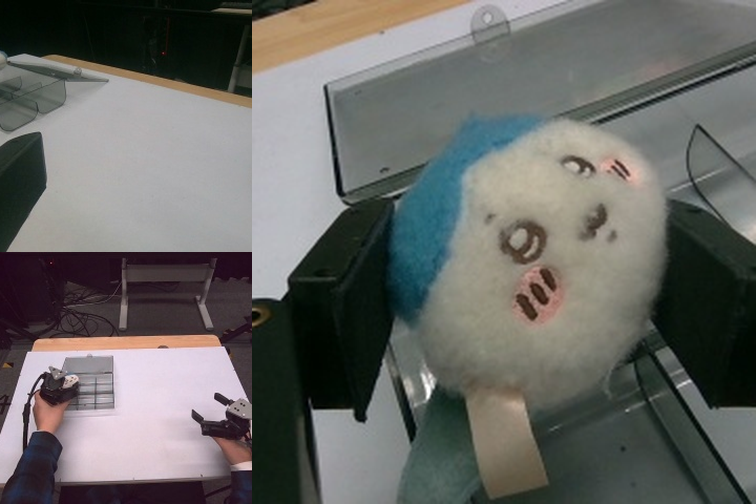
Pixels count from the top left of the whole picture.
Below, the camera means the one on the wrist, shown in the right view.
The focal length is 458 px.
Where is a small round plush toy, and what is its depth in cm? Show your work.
Position in the image: (536, 257)
Edges: (499, 392), (551, 124)
Size in pixels = √((551 - 499)² + (392 - 124)²) = 273 px
True size ≈ 5.0 cm
Depth = focal length · true size / size in pixels = 458 · 5.0 / 273 = 8.4 cm
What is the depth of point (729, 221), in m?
0.16
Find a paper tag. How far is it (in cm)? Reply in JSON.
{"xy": [505, 441], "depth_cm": 7.6}
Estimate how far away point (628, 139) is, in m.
0.15
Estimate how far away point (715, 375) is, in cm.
7.3
